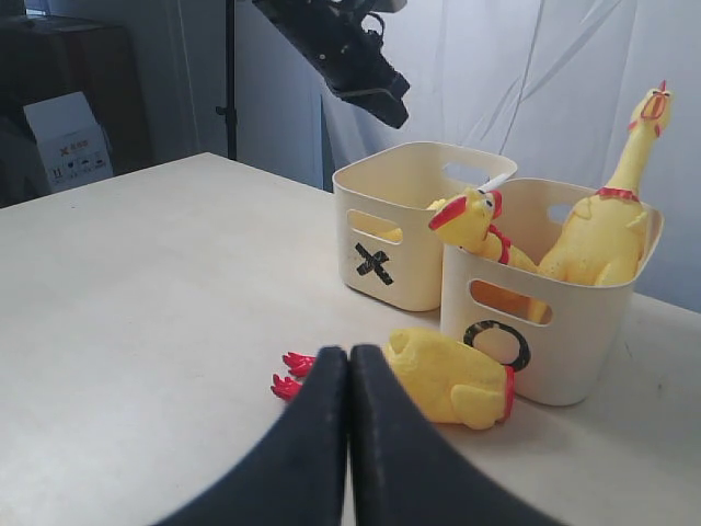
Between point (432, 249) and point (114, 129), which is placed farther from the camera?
point (114, 129)

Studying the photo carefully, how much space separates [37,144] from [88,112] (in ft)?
0.615

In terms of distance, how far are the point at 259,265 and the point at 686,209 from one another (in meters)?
0.612

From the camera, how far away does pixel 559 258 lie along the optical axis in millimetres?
558

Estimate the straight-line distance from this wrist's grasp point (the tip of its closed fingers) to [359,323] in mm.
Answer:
528

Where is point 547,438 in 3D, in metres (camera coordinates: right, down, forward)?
(0.180, 0.181, 0.493)

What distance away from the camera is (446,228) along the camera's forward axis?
418 mm

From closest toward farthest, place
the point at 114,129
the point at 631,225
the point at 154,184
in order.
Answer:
1. the point at 631,225
2. the point at 154,184
3. the point at 114,129

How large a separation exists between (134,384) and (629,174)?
557mm

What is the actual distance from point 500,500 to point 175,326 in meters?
0.615

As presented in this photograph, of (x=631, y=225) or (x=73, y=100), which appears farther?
(x=73, y=100)

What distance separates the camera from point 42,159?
1.637m

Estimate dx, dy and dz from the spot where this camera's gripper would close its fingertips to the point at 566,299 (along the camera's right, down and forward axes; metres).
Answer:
(0.185, 0.018, 0.344)

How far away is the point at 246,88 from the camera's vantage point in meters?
1.517

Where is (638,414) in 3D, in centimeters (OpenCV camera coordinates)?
(27.8, 16.8, 52.4)

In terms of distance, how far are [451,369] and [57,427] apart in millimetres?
362

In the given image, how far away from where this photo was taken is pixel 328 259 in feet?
2.571

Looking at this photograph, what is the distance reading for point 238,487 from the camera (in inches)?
2.64

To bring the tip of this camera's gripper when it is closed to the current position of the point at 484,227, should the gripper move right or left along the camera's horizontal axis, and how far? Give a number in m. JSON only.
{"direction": "right", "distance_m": 0.106}

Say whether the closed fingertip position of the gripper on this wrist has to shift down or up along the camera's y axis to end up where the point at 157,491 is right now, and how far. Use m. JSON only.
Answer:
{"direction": "down", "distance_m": 0.169}

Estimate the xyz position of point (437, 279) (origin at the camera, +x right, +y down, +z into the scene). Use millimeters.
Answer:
(105, 48, 638)

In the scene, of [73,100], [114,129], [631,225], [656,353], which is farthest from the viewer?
[114,129]

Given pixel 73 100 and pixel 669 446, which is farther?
pixel 73 100

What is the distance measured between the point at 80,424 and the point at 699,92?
823 millimetres

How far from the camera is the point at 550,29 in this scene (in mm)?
813

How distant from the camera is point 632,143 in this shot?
58.9 centimetres

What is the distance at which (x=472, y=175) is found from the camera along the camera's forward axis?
0.810 meters
